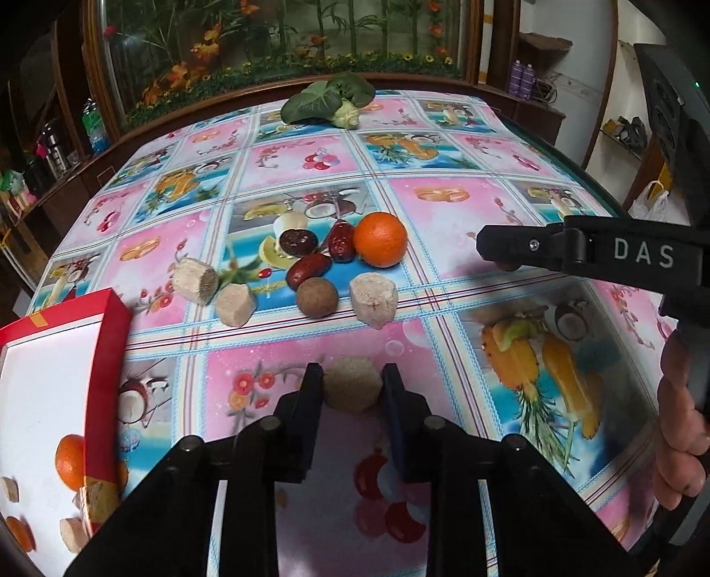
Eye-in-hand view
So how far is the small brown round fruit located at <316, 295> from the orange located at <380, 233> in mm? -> around 50 millimeters
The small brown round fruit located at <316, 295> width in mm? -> around 22 millimeters
